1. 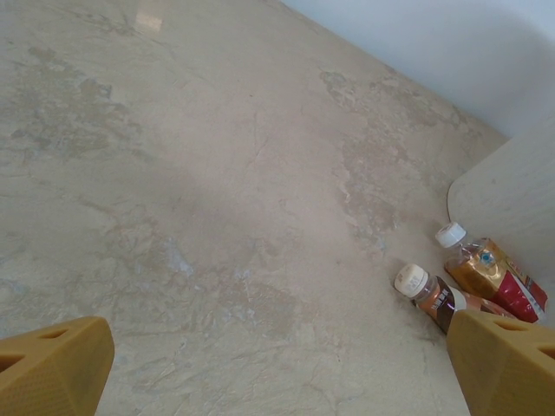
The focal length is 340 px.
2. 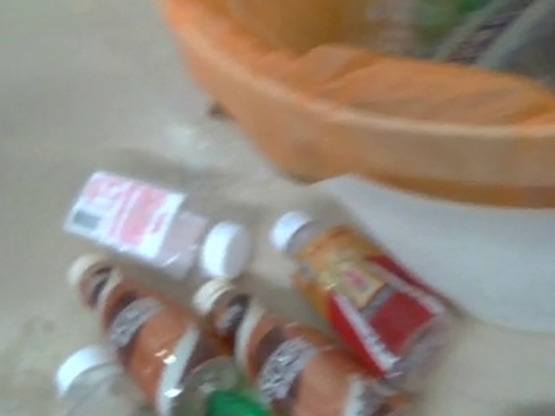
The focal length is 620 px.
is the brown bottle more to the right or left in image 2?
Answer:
left
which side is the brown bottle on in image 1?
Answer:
right
